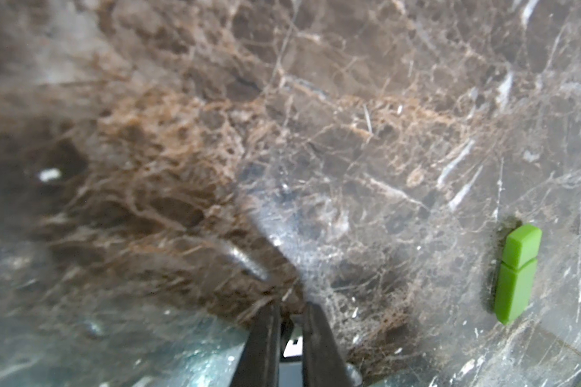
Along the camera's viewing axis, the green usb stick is 15.4 centimetres out.
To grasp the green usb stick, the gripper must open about 2.0 centimetres.
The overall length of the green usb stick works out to 6.0 centimetres.
